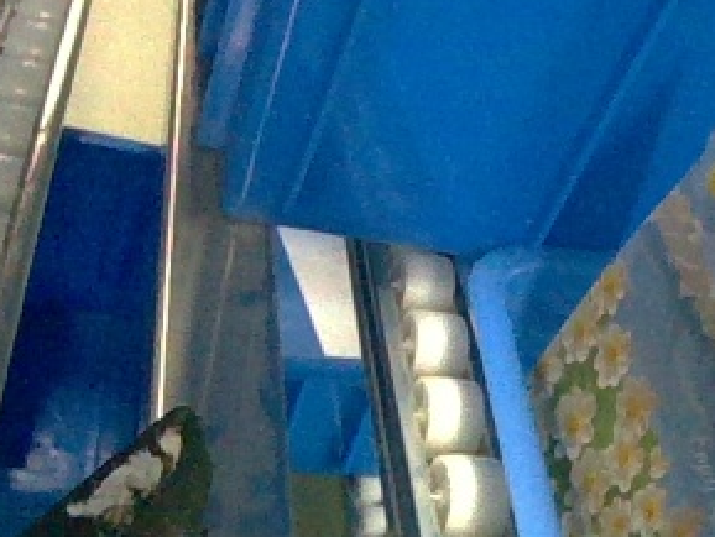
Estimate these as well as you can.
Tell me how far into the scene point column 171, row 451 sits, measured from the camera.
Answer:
About 0.095 meters
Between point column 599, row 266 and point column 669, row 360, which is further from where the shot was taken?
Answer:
Point column 599, row 266
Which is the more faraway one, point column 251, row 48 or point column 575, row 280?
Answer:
Point column 575, row 280
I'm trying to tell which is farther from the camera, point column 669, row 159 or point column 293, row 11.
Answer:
Point column 669, row 159
